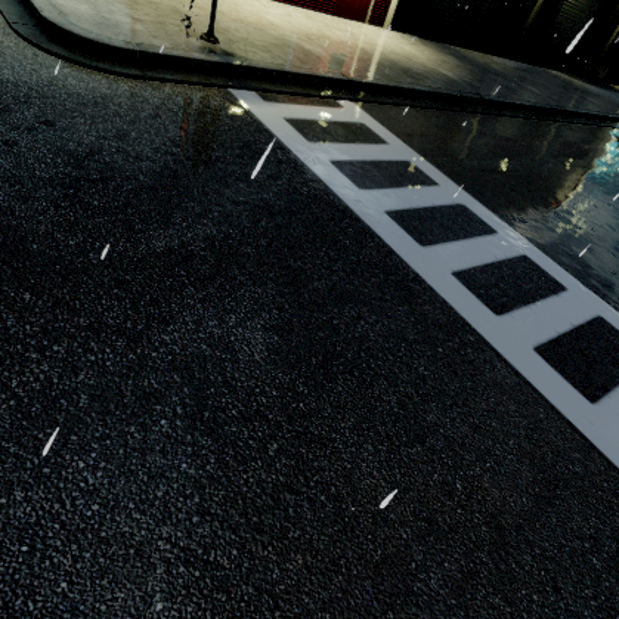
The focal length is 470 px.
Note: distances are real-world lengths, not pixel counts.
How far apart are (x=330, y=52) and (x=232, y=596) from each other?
11660 mm

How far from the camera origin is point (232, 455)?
3303 millimetres

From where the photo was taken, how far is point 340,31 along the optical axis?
13.5 m

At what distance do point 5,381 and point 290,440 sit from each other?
1929 mm

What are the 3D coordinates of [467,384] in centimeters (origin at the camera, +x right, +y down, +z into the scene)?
(156, 74, 448)

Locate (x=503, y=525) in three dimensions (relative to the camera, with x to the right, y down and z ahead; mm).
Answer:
(1476, 1641, 3426)

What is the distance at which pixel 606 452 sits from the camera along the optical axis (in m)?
4.30

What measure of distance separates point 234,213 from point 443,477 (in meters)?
3.65

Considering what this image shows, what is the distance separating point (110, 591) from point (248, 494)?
91 centimetres

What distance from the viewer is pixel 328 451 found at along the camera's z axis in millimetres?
3523

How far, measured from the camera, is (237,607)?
8.61ft

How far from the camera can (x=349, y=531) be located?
10.2ft

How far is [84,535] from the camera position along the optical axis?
8.93 ft

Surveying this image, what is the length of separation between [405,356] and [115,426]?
2585 mm

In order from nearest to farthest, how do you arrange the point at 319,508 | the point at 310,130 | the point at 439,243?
1. the point at 319,508
2. the point at 439,243
3. the point at 310,130

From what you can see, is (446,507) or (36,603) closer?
(36,603)

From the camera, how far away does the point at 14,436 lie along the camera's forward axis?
120 inches

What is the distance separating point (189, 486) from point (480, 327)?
11.9 ft

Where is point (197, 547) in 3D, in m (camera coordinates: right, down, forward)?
(-0.65, 1.40, 2.81)

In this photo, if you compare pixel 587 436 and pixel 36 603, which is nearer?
pixel 36 603

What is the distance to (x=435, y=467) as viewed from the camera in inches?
144

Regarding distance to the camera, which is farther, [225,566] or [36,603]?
[225,566]

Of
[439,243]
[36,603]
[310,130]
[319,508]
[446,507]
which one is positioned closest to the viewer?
[36,603]
